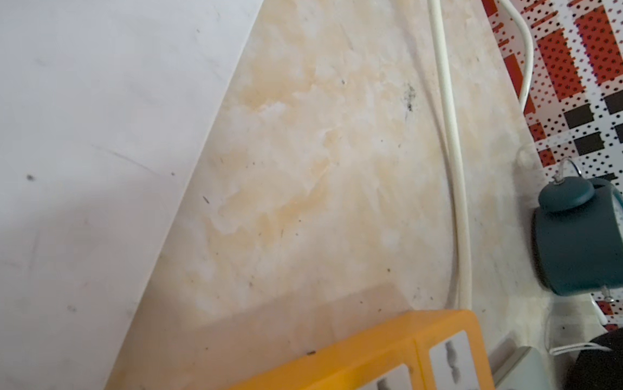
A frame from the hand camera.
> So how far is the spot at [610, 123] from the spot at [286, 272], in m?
That's roughly 0.44 m.
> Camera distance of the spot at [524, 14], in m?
It's about 0.46 m away.
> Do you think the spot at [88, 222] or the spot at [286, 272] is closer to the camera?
Should be the spot at [88, 222].
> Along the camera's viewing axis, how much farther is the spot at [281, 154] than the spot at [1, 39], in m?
Estimated 0.08 m.
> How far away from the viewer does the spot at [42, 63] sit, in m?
I'd say 0.09 m.
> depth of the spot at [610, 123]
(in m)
Around 0.45 m.
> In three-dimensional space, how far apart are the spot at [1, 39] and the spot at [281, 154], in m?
Just about 0.11 m.
